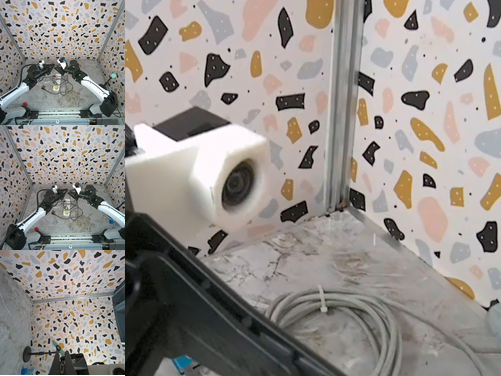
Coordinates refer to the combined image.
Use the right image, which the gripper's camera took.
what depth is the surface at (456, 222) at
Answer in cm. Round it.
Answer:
69 cm
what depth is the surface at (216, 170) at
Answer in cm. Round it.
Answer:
16 cm
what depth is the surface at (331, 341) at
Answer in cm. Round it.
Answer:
58 cm
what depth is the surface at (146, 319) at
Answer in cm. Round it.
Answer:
12 cm
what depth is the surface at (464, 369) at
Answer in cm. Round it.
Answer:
56 cm
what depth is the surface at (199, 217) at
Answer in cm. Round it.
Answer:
17 cm
